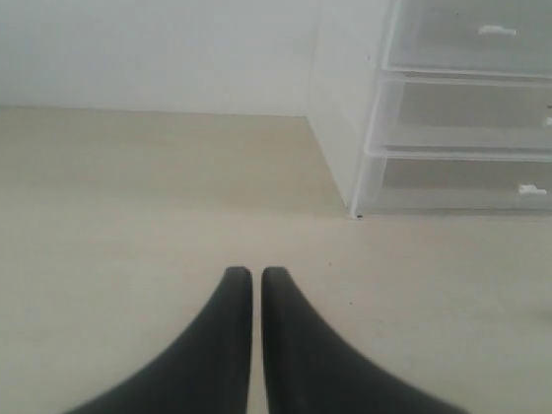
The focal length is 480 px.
Q: Identify the one closer to the camera: pixel <364, 40> or pixel <322, 145>. Reply in plain English.
A: Looks like pixel <364, 40>.
Q: Identify the one closer to the camera: pixel <390, 284> or pixel <264, 213>. Reply in plain English.
A: Looks like pixel <390, 284>.
Q: Identify the one closer to the camera: pixel <81, 161> or pixel <53, 215>. Reply in plain English.
A: Looks like pixel <53, 215>.
Q: If I drew a straight line from pixel <81, 161> to pixel <414, 319>, how long would it be (millimeters)? Reply in plain English.
A: The distance is about 378 millimetres.
